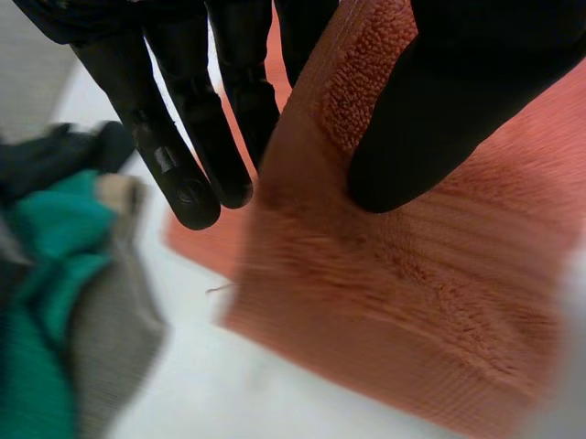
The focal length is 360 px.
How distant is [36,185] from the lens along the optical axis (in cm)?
33.3

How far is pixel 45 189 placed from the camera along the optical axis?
1.092ft

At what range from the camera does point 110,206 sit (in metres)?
0.324

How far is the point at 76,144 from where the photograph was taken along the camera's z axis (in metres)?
0.365

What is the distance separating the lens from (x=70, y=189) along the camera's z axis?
333mm

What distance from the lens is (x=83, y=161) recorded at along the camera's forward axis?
1.178 feet

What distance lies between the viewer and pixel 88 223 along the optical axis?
307 mm

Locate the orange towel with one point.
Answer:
(395, 302)
